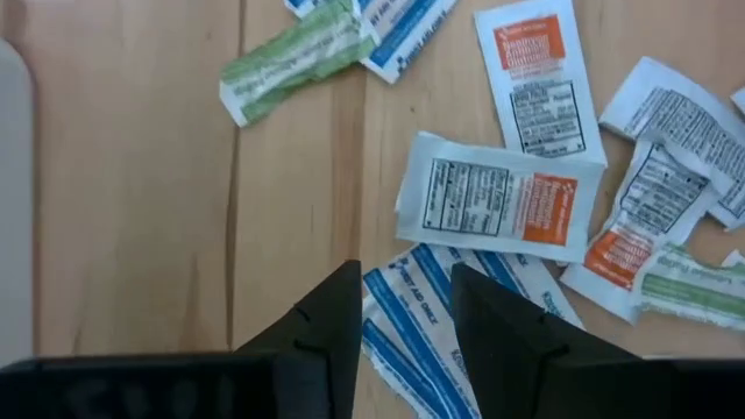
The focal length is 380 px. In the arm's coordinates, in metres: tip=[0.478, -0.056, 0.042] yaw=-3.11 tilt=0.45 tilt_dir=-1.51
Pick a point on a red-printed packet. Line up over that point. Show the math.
Red-printed packet: at (490, 198)
Where the gripper would land: (407, 275)
Offset right in the picture ≈ 0.028 m
Offset up in the picture ≈ 0.025 m
Picture right, in the arm's axes = (cos(yaw), sin(yaw)) = (cos(-3.11), sin(-3.11)) = (-1.000, -0.032)
Picture up, in the arm's axes = (-sin(yaw), cos(yaw)) = (0.032, -1.000)
Move = offset right × picture right + offset up × picture up = 0.028 × (-1.000, -0.032) + 0.025 × (0.032, -1.000) = (-0.027, -0.026) m
Target = tip + move = (0.478, -0.056) + (-0.027, -0.026) = (0.451, -0.082) m
Length of the move = √((-0.027)² + (-0.026)²) = 0.037 m
Lined up before moving (within 0.02 m)? 0.037 ≥ 0.02, so no
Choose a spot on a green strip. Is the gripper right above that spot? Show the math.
Green strip: at (660, 286)
Where the gripper would land: (407, 275)
Offset right in the picture ≈ 0.084 m
Offset up in the picture ≈ -0.005 m
Picture right, in the arm's axes = (cos(yaw), sin(yaw)) = (cos(-3.11), sin(-3.11)) = (-1.000, -0.032)
Picture up, in the arm's axes = (-sin(yaw), cos(yaw)) = (0.032, -1.000)
Move = offset right × picture right + offset up × picture up = 0.084 × (-1.000, -0.032) + (-0.005) × (0.032, -1.000) = (-0.084, 0.002) m
Target = tip + move = (0.478, -0.056) + (-0.084, 0.002) = (0.394, -0.054) m
Length of the move = √((-0.084)² + 0.002²) = 0.084 m
Lined up (within 0.02 m)? 0.084 ≥ 0.02, so no
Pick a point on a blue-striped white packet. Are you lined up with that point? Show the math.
Blue-striped white packet: at (410, 341)
Where the gripper would land: (407, 275)
Offset right in the picture ≈ 0.000 m
Offset up in the picture ≈ -0.022 m
Picture right, in the arm's axes = (cos(yaw), sin(yaw)) = (cos(-3.11), sin(-3.11)) = (-1.000, -0.032)
Picture up, in the arm's axes = (-sin(yaw), cos(yaw)) = (0.032, -1.000)
Move = offset right × picture right + offset up × picture up = 0.000 × (-1.000, -0.032) + (-0.022) × (0.032, -1.000) = (-0.001, 0.022) m
Target = tip + move = (0.478, -0.056) + (-0.001, 0.022) = (0.477, -0.034) m
Length of the move = √((-0.001)² + 0.022²) = 0.022 m
Lined up (within 0.02 m)? 0.022 ≥ 0.02, so no
